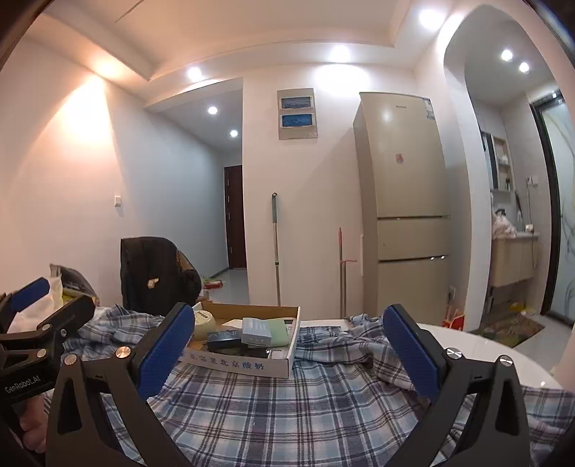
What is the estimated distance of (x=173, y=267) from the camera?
1419 mm

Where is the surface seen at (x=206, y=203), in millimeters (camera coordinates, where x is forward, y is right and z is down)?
(3709, -1422, -536)

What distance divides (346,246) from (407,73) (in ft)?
6.136

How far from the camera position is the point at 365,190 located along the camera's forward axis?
145.8 centimetres

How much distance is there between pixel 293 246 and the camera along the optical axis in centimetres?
175.1

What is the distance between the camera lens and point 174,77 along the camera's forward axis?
5.257 ft

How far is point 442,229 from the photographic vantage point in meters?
1.141

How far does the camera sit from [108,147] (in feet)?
4.864

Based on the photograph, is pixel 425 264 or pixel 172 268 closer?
pixel 425 264

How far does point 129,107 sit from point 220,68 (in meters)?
1.081

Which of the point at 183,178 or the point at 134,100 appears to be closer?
the point at 134,100

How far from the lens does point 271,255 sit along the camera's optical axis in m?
1.775

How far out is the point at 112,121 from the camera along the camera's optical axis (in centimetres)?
146.7

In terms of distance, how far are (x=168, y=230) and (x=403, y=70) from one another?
3286mm

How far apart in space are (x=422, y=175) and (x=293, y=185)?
3.202ft

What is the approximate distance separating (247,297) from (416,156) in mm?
2445

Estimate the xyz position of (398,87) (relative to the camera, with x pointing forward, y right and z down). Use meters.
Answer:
(1.579, 1.047, -1.388)

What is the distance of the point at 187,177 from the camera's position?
121.39 inches

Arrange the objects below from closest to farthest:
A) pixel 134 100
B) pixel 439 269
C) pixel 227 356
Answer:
pixel 227 356 < pixel 439 269 < pixel 134 100

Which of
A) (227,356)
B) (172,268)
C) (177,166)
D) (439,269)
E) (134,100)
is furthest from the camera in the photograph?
(177,166)

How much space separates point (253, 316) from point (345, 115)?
1774 mm

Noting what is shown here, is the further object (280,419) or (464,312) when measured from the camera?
(464,312)

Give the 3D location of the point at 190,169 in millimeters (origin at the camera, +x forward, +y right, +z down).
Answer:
(3165, -1520, -1011)
